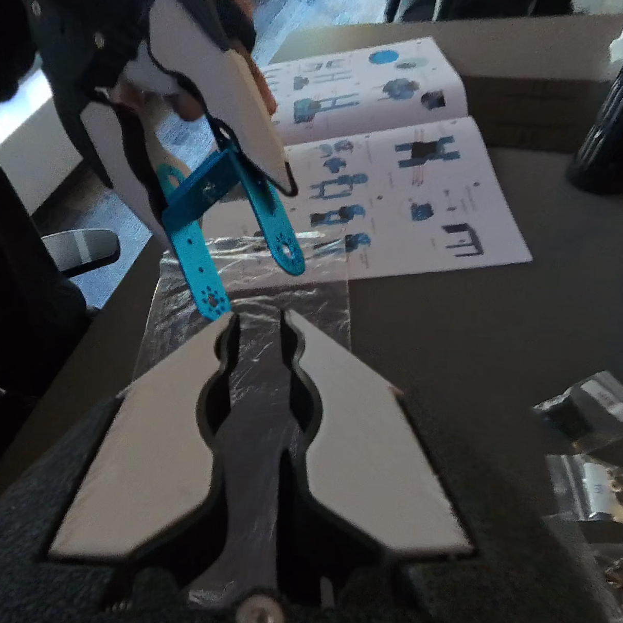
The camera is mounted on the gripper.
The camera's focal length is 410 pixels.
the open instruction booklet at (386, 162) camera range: 462 mm.
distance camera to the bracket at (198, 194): 211 mm.
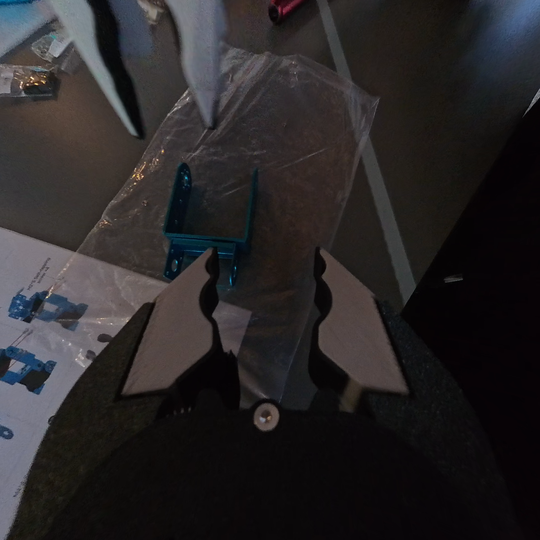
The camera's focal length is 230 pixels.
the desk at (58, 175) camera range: 189 mm.
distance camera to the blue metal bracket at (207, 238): 144 mm.
